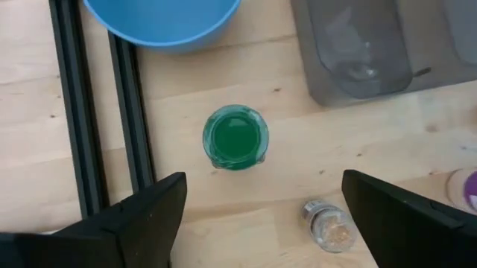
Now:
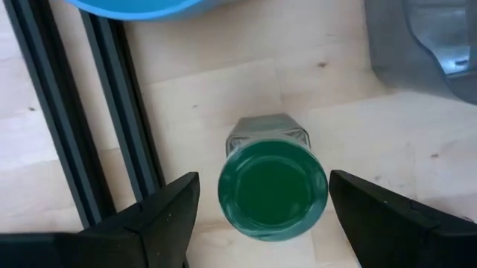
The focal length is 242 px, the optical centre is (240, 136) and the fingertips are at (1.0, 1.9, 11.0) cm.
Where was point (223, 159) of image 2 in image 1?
[208, 159]
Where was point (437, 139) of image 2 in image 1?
[358, 142]
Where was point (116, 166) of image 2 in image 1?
[119, 162]
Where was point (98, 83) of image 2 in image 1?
[114, 97]
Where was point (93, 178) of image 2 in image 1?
[98, 172]
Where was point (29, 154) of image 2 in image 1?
[42, 153]
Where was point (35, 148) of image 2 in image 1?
[48, 148]
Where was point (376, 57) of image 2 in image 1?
[311, 86]
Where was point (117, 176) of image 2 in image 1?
[118, 171]
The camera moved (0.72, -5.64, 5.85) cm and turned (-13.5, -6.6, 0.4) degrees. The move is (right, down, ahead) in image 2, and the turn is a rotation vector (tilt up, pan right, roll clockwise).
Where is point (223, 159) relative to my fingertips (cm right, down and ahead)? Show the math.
In image 1: (208, 159)
Lens distortion: small
Corrected for the turn = (208, 159) rotated by (13.5, 6.6, -0.4) degrees = (236, 102)
Disparity in y = 102 − 159 = -57 px
Pixels from centre = 102 − 136 = -34 px
Depth = (focal length × move down − pixels from centre × move ahead) / disparity = (242 × (-5.64) − (-34) × 5.85) / (-57) = (-1364.88 − (-198.9)) / (-57) = -1165.98 / (-57) = 20.5 cm
Right of the camera = (x − centre x) × depth / focal length = (223 − 240) × 20.5 / 242 = -1.4 cm
Down from the camera = (y − centre y) × depth / focal length = (159 − 136) × 20.5 / 242 = 1.9 cm
From the fingertips = (right, down, depth) − fingertips = (-1.4, 1.9, 20.5) − (1.0, 1.9, 11.0) = (-2.4, 0.0, 9.5) cm
Between the fingers? no
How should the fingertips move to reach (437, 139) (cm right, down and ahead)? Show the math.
In image 1: (358, 142)
Lens distortion: small
Corrected for the turn = (358, 142) rotated by (13.5, 6.6, -0.4) degrees = (398, 82)
Disparity in y = 82 − 139 = -57 px
Pixels from centre = 82 − 136 = -54 px
Depth = (focal length × move down − pixels from centre × move ahead) / disparity = (242 × (-5.64) − (-54) × 5.85) / (-57) = (-1364.88 − (-315.9)) / (-57) = -1048.98 / (-57) = 18.4 cm
Right of the camera ≈ 15.2 cm
Down from the camera ≈ 0.2 cm
From the fingertips = (right, down, depth) − fingertips = (15.2, 0.2, 18.4) − (1.0, 1.9, 11.0) = (14.2, -1.7, 7.4) cm
Between the fingers? no
